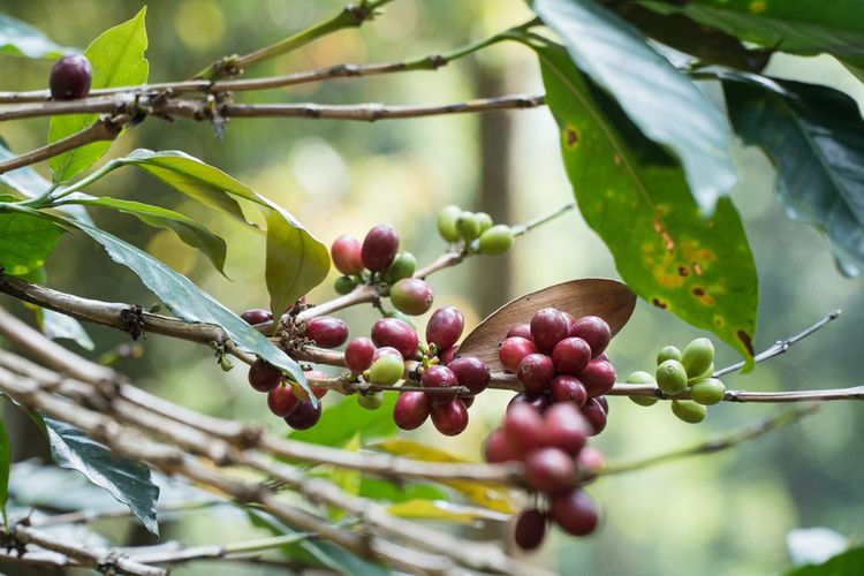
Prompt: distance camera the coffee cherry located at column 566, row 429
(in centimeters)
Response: 31.0 centimeters

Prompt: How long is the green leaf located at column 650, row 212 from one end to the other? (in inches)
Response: 5.7 inches

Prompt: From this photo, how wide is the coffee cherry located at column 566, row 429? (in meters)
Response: 0.013 meters

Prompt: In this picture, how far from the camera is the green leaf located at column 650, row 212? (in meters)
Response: 0.465 meters

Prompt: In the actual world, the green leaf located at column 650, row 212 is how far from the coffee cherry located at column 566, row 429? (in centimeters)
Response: 17.4 centimeters

